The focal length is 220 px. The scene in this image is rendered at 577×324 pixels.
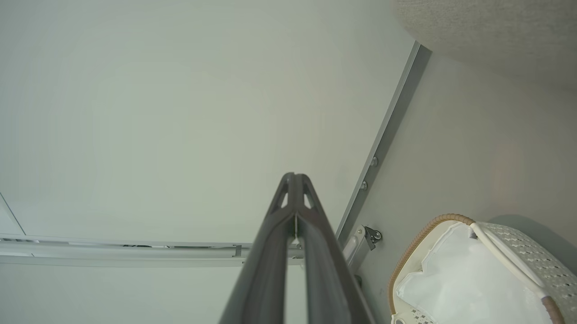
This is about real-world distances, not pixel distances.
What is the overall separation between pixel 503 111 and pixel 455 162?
5.70 inches

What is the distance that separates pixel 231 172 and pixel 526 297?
2.297ft

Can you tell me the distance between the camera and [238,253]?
2.875 ft

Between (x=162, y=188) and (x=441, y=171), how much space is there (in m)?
0.819

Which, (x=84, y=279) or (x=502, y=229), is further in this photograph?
(x=84, y=279)

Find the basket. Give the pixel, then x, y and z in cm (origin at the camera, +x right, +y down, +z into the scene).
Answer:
(423, 239), at (26.6, 15.2, 42.6)

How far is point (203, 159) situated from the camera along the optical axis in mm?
684

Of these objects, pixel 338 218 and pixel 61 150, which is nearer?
pixel 61 150

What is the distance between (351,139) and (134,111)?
63.5 cm

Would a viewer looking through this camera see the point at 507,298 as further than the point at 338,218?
No

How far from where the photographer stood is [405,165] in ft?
2.274

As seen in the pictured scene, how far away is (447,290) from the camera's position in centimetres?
43.9

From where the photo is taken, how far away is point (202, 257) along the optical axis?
2.713 ft

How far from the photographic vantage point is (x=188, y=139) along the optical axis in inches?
25.36

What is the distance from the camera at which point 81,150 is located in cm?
60.5

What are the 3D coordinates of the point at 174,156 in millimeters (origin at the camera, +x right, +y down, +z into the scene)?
(-342, -14, 663)

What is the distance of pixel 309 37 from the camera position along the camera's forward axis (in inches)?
21.64

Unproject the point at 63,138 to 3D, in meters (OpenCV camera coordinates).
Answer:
(-0.618, -0.064, 0.582)
